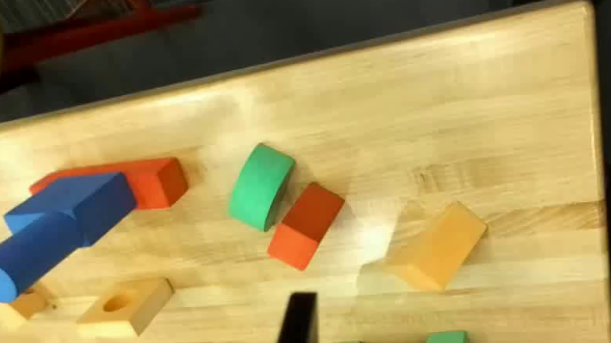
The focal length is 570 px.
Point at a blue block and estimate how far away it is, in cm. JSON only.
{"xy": [94, 199], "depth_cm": 48.5}
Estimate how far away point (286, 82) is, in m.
0.48
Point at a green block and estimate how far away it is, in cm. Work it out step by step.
Location: (261, 183)
Edges: (246, 223), (273, 149)
Apparent size = sqrt((273 - 246)^2 + (223 - 149)^2) = 79 px
True size ≈ 7.1 cm
Distance from the camera = focal length * true size / apparent size = 570 * 7.1 / 79 = 51.2 cm
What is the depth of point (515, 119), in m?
0.45
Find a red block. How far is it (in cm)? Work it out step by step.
Location: (298, 236)
Edges: (286, 215), (323, 236)
Apparent size = sqrt((323 - 286)^2 + (236 - 215)^2) = 43 px
True size ≈ 3.6 cm
Distance from the camera = focal length * true size / apparent size = 570 * 3.6 / 43 = 47.7 cm
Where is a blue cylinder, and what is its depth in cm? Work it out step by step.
Location: (11, 267)
Edges: (12, 234), (42, 276)
Apparent size = sqrt((42 - 12)^2 + (276 - 234)^2) = 52 px
True size ≈ 3.8 cm
Distance from the camera = focal length * true size / apparent size = 570 * 3.8 / 52 = 41.7 cm
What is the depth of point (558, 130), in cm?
44.7
